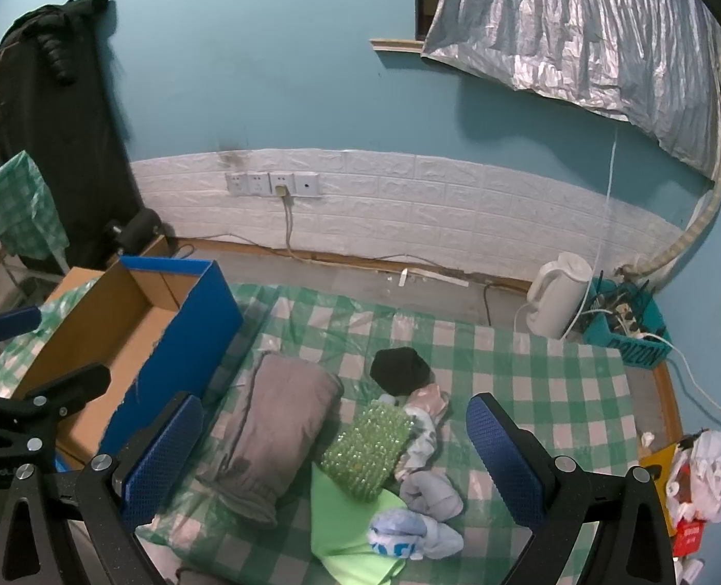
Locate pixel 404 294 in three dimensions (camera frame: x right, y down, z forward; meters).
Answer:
(0.140, 0.006, 1.006)

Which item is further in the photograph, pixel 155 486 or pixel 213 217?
pixel 213 217

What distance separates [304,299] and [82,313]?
1.155 feet

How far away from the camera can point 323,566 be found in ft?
0.708

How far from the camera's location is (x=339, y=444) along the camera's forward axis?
0.315 metres

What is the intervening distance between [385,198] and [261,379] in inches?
27.99

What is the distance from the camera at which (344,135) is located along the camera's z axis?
80.1 cm

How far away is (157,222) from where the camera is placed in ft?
3.529

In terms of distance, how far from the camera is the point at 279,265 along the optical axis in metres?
1.108

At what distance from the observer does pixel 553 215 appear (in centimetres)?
80.0

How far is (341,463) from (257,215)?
0.940 m

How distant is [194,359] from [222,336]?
2.51 inches

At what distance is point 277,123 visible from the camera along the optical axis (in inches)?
31.75

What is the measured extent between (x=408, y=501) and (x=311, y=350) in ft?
0.745

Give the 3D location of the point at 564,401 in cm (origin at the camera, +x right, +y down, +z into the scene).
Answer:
(28.6, 14.5, 35.4)

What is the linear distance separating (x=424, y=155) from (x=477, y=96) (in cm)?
22.8

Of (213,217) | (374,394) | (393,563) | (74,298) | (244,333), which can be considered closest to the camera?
(393,563)

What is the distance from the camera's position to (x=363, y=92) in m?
0.704

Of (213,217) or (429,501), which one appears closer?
(429,501)

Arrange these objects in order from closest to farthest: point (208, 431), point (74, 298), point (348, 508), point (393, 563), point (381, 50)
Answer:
point (393, 563), point (348, 508), point (208, 431), point (74, 298), point (381, 50)

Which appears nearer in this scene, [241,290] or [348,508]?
[348,508]

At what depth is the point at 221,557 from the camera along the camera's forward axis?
205mm

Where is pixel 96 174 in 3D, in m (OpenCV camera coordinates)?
(-0.965, -0.461, 0.814)
